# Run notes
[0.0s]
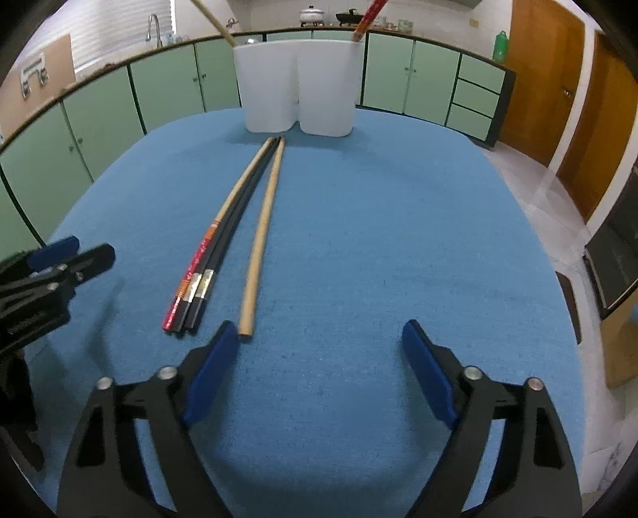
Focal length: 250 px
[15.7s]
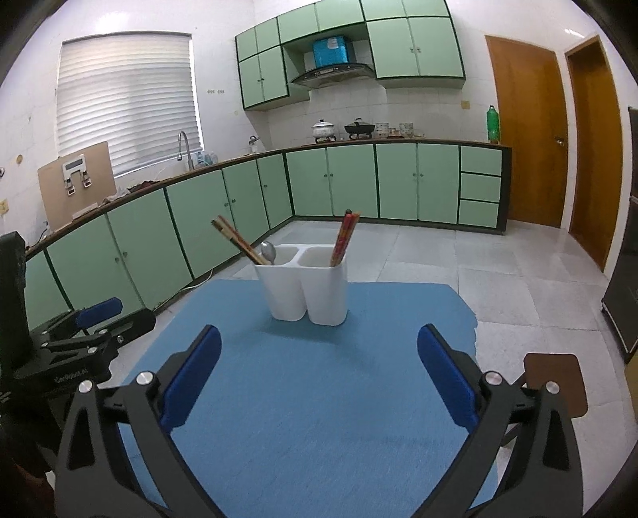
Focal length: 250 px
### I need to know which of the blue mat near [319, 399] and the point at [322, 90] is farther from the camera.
point at [322, 90]

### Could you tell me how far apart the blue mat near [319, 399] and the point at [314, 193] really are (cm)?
224.6

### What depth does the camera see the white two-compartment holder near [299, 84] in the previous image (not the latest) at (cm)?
21.9

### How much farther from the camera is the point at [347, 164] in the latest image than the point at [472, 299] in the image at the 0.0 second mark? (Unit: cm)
192.9

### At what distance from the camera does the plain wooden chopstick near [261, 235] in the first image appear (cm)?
16.2

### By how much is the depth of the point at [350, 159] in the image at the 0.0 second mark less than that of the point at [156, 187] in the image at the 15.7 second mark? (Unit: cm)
96.3

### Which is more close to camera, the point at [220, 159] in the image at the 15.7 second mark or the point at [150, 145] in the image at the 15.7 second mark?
point at [150, 145] in the image at the 15.7 second mark

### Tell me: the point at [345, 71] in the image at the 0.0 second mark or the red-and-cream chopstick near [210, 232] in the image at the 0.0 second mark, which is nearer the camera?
red-and-cream chopstick near [210, 232] in the image at the 0.0 second mark

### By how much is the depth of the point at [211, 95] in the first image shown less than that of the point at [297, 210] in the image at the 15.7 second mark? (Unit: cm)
123.2

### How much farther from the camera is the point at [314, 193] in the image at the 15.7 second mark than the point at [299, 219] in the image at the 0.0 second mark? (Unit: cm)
218.9

